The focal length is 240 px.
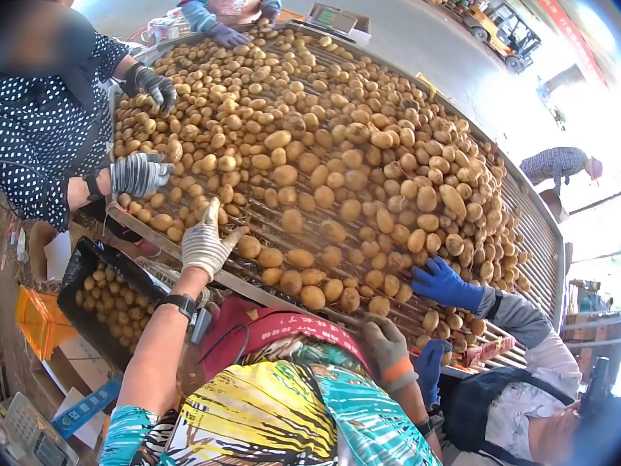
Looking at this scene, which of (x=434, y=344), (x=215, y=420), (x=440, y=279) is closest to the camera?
(x=215, y=420)

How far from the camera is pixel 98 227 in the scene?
999 mm

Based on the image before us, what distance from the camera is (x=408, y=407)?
0.304 meters

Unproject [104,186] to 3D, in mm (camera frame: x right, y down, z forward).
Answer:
(-389, -98, 321)

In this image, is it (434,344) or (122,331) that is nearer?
(434,344)

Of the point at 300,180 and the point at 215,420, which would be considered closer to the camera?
the point at 215,420

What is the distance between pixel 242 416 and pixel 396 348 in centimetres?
29.1

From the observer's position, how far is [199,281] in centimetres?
37.5

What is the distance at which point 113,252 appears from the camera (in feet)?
1.925

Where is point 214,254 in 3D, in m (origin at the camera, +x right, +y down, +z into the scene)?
(-0.182, 0.040, 0.427)

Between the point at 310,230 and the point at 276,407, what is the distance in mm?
422

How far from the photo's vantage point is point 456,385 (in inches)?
18.67

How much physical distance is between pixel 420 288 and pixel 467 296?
0.123m

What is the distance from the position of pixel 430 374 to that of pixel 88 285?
1020mm

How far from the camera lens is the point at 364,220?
59.9cm

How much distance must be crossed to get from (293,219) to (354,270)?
19.1 centimetres

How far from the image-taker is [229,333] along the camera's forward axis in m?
0.417

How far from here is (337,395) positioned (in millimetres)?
220

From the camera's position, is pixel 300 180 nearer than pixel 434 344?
No

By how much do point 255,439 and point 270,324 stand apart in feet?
0.776

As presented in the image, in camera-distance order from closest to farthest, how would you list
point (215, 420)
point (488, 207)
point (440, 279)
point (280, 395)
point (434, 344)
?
point (215, 420) < point (280, 395) < point (434, 344) < point (440, 279) < point (488, 207)

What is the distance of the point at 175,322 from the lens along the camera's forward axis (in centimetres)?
29.2

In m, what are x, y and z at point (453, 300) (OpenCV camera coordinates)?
(0.349, 0.157, 0.486)
